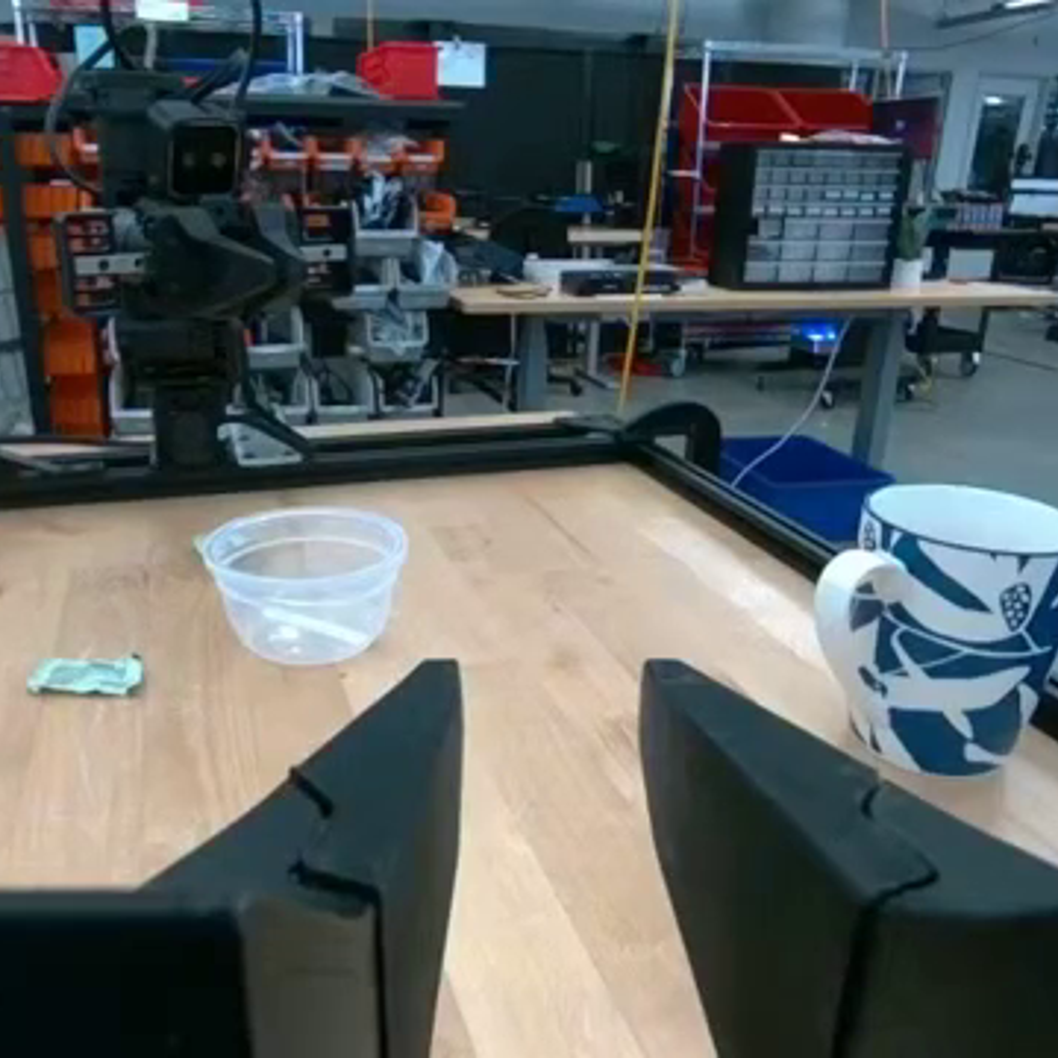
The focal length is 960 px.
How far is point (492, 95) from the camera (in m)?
3.952
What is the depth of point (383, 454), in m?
0.759
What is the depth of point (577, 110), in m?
4.045
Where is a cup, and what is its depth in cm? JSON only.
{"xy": [950, 598], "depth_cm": 36.4}
